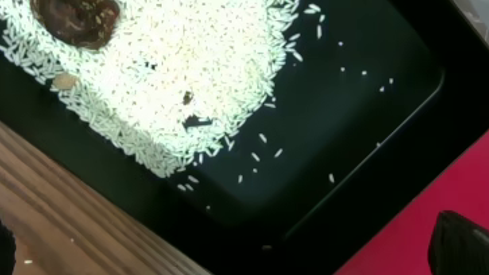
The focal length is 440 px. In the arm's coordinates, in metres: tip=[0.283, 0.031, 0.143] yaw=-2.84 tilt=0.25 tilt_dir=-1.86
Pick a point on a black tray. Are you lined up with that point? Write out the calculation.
Black tray: at (375, 130)
Spot straight below the gripper: (182, 73)
Offset right in the image ~ 0.118 m
Offset up in the image ~ -0.040 m
Image right, in the arm's axes = (cos(yaw), sin(yaw)) = (cos(-2.84), sin(-2.84)) = (-0.955, -0.297)
Image up, in the arm's axes = (-sin(yaw), cos(yaw)) = (0.297, -0.955)
Move = offset right * image right + offset up * image up = 0.118 * (-0.955, -0.297) + (-0.040) * (0.297, -0.955) = (-0.125, 0.003) m
Target = tip + move = (0.283, 0.031) + (-0.125, 0.003) = (0.158, 0.034) m
Length of the move = sqrt((-0.125)**2 + 0.003**2) = 0.125 m
Lined up (within 0.02 m)? 0.125 >= 0.02, so no
